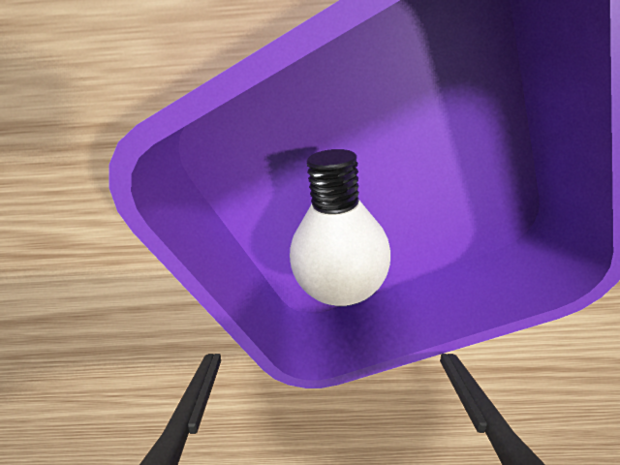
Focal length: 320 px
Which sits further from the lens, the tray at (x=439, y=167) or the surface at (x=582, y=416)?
The surface at (x=582, y=416) is the more distant one.
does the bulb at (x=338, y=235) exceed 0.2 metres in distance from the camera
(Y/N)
N
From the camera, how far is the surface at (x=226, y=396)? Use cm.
It's roughly 21.1 centimetres from the lens.
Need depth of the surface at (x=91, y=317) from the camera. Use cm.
Around 17.2 centimetres.
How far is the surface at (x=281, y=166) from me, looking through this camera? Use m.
It's 0.125 metres away.
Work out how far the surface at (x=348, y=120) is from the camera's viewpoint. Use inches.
That's 4.6 inches.
